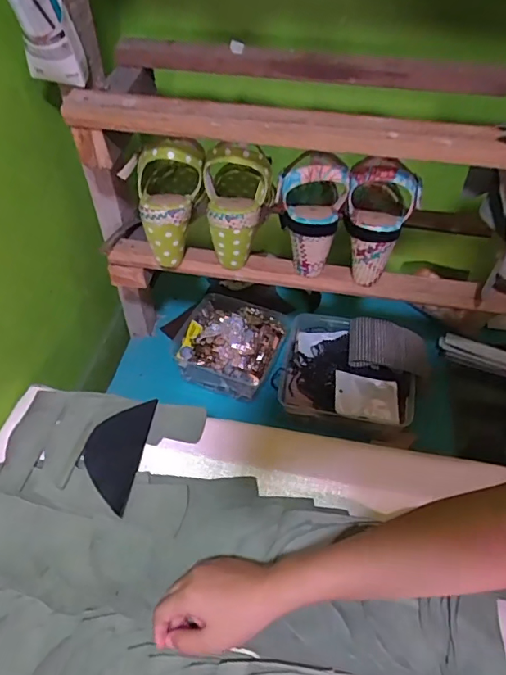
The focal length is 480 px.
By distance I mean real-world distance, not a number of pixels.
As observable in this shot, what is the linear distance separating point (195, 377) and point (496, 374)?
507 millimetres

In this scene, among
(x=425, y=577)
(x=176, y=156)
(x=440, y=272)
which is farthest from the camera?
(x=440, y=272)

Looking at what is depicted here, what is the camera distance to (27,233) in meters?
0.61

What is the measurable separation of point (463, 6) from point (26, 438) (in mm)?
775

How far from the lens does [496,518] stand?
0.35 m

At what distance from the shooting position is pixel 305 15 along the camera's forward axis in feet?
2.44

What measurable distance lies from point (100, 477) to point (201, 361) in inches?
10.42

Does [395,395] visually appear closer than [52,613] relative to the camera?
No

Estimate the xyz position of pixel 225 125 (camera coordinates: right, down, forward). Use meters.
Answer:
(-0.028, -0.215, 0.488)

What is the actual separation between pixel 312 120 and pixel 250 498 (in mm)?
407

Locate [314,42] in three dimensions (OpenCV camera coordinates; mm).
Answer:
(96, -459, 748)

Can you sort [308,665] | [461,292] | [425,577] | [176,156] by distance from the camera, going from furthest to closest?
[461,292]
[176,156]
[308,665]
[425,577]

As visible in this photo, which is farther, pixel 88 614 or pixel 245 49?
pixel 245 49

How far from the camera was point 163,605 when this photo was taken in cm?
43.0

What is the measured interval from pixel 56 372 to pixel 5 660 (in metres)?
0.37

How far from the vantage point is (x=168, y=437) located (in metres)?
0.57

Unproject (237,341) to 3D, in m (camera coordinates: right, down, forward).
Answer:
(-0.026, 0.006, 0.770)

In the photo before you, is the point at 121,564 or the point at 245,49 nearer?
the point at 121,564

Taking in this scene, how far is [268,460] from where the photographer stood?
1.848ft

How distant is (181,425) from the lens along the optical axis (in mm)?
586

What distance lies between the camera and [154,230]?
568 mm

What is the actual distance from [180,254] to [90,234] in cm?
18.1

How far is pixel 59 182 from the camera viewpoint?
2.082ft
